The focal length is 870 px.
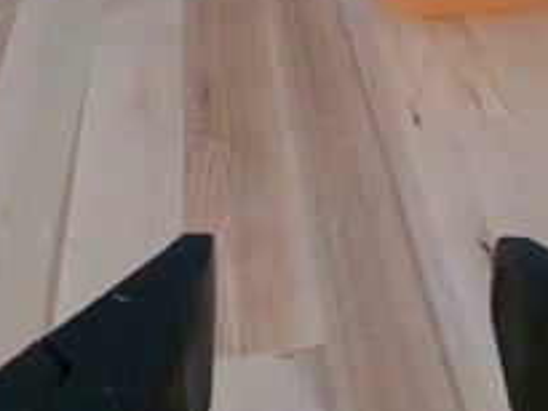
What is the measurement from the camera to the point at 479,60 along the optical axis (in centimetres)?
37.6

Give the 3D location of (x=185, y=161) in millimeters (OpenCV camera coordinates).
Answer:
(-35, -18, 344)

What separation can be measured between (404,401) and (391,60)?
0.571 feet

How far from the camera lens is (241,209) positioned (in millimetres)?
322

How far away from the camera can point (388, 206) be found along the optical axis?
31.6 centimetres

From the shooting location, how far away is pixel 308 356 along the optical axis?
271mm

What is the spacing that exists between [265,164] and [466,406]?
0.127 metres

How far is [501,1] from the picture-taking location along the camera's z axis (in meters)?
0.397

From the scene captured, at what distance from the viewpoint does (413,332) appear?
0.901 feet

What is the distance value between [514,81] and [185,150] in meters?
0.141

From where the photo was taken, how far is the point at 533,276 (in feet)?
0.303

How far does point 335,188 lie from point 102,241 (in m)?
0.087

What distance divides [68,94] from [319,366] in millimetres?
185

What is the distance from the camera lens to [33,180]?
0.343 m

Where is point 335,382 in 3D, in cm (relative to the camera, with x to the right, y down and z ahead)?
(1.8, 5.2, 26.4)

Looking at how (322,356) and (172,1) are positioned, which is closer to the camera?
(322,356)

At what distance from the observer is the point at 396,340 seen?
0.898 feet

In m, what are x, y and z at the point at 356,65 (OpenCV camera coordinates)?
(0.037, -0.063, 0.383)
